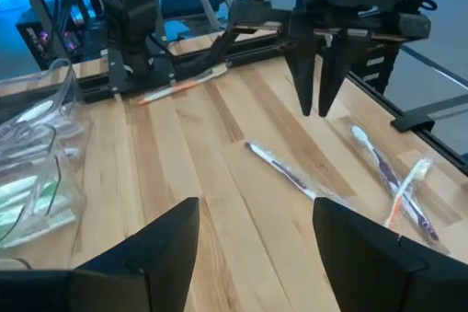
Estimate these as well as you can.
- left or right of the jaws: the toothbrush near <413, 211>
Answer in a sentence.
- The toothbrush near <413, 211> is positioned to the gripper's right.
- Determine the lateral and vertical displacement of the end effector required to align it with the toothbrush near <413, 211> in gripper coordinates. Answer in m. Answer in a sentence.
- In gripper coordinates, pointing the fingers straight at the toothbrush near <413, 211> calls for a shift of 0.193 m right and 0.117 m down.
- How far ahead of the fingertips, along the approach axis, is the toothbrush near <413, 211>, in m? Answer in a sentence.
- The approach depth from the fingertips to the toothbrush near <413, 211> is about 0.201 m.
